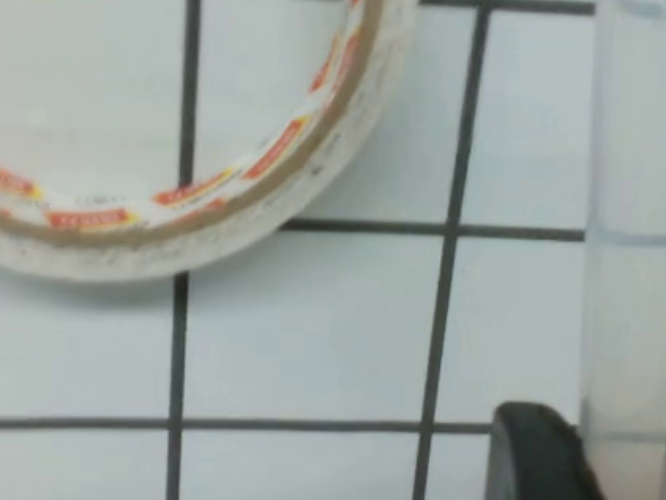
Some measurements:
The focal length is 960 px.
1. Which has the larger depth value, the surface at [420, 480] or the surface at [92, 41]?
the surface at [420, 480]
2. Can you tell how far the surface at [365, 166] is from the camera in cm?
16 centimeters
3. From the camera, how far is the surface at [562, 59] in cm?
16 centimeters
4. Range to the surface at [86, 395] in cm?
17 centimeters
